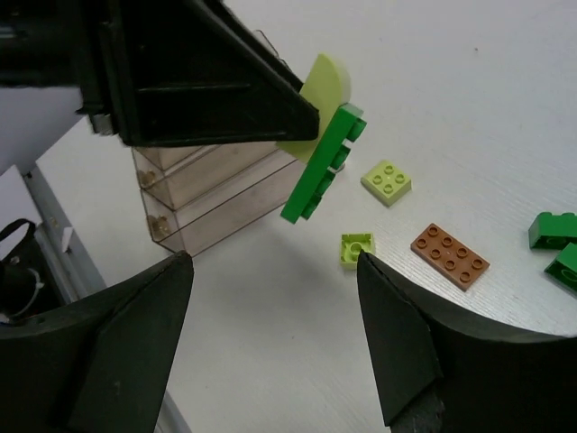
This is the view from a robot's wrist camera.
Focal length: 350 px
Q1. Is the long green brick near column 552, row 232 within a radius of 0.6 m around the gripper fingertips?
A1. Yes

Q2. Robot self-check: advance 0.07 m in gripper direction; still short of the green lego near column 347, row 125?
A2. No

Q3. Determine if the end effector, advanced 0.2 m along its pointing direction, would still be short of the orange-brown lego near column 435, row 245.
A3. No

